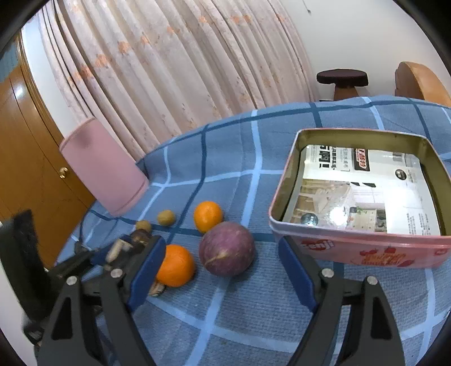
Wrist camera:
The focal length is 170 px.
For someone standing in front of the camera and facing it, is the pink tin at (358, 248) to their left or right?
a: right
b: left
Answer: b
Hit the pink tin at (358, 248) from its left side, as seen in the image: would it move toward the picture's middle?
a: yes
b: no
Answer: b
